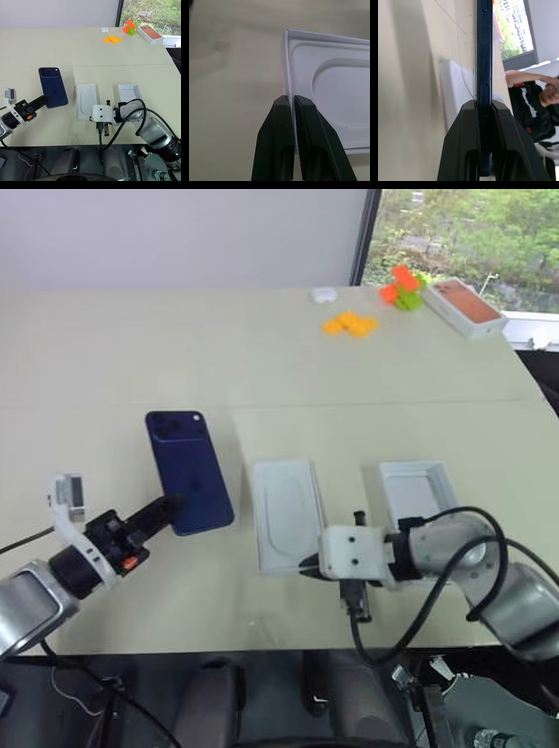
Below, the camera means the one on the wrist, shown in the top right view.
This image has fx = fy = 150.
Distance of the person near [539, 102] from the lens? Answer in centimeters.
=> 100.2cm
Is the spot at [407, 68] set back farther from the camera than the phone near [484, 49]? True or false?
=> true
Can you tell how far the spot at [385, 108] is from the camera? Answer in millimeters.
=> 135mm
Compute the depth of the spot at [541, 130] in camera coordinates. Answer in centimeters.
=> 97.8cm
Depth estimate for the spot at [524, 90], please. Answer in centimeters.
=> 100.0cm
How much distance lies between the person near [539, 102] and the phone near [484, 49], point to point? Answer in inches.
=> 41.0in
